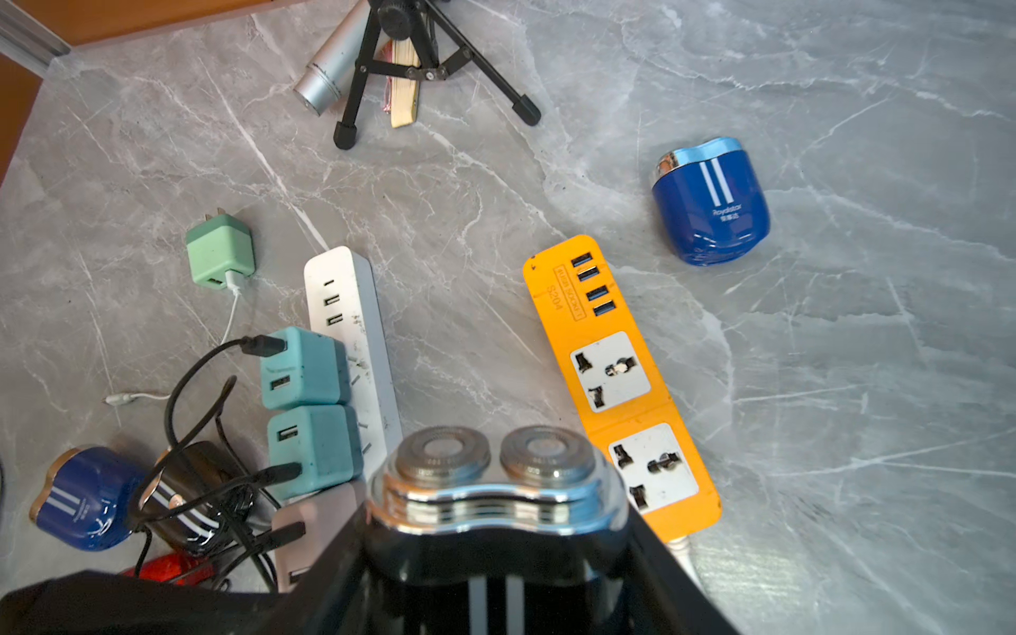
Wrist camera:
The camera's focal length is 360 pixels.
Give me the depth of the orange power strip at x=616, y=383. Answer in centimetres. about 19.6 cm
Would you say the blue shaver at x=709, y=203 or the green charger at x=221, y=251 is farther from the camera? the green charger
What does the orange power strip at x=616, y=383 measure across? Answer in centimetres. about 4.8 cm
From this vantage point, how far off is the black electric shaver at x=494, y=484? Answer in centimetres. about 6.5 cm
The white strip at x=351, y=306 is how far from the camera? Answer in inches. about 9.7 in
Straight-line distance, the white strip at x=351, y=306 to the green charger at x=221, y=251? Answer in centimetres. about 13.2 cm
